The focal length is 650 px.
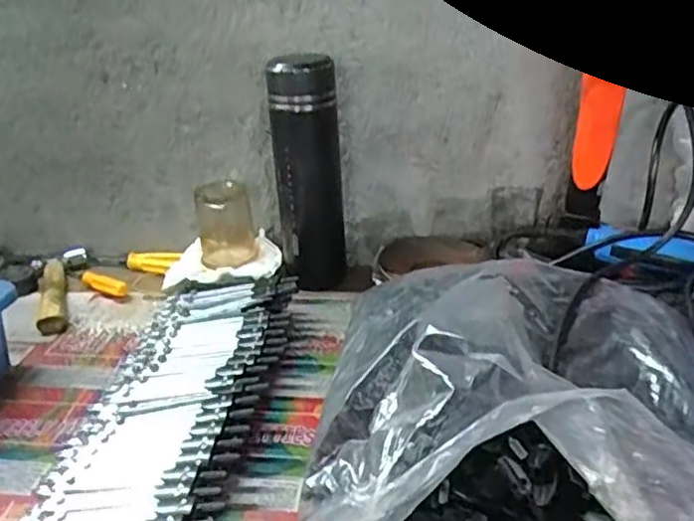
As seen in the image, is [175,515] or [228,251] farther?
[228,251]

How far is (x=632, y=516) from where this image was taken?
0.273 metres

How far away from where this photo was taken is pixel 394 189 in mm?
673

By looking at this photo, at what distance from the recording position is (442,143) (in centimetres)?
65.3

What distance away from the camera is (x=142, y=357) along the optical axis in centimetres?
54.1

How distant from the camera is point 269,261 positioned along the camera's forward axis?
660 millimetres

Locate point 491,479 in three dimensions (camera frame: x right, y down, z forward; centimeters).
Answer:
(8.1, 12.2, 36.2)

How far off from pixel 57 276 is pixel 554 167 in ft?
1.698

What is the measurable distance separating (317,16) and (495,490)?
0.447m

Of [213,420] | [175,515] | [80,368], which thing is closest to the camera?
[175,515]

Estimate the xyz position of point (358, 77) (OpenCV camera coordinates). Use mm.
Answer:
(11, -176, 624)

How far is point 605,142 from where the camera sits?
58.2 centimetres

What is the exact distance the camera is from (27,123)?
2.136 ft

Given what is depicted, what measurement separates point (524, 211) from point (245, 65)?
12.26 inches

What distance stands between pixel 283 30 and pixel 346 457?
1.390 ft

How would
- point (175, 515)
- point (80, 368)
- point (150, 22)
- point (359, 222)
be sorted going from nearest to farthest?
1. point (175, 515)
2. point (80, 368)
3. point (150, 22)
4. point (359, 222)

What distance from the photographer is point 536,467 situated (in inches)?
13.73

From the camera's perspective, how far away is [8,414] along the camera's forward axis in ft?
1.609

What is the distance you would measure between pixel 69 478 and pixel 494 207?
18.20 inches

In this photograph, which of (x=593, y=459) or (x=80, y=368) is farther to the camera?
(x=80, y=368)

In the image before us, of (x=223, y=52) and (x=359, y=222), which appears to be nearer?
(x=223, y=52)

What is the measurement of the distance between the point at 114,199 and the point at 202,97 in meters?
0.152

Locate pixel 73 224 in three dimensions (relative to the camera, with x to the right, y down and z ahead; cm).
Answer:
(-30.8, -4.1, 73.1)
